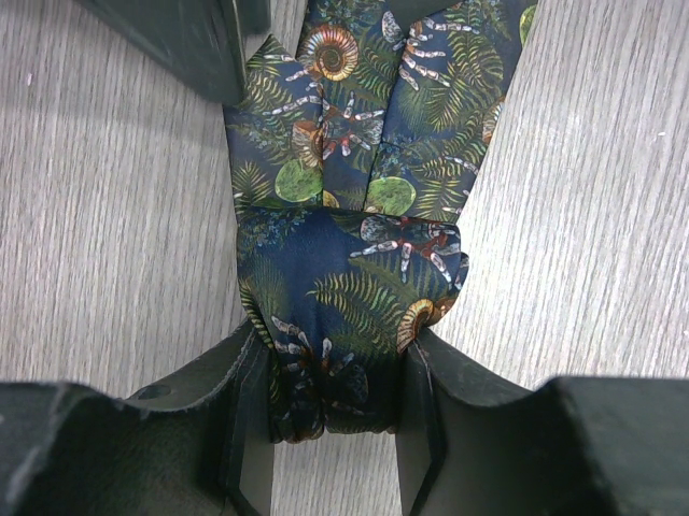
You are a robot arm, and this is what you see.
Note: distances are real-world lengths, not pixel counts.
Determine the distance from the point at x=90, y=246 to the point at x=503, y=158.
About 16.0 centimetres.
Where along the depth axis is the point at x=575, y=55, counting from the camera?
Somewhere near 15.4 centimetres.
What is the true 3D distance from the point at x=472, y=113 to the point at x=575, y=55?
roughly 4.6 centimetres
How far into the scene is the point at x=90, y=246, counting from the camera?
Close to 16.2 centimetres.
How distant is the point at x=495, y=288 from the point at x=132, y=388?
Straight line: 14.7 centimetres.
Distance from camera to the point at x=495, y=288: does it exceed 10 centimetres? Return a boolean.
True
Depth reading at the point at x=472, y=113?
It's 14.9 centimetres away.
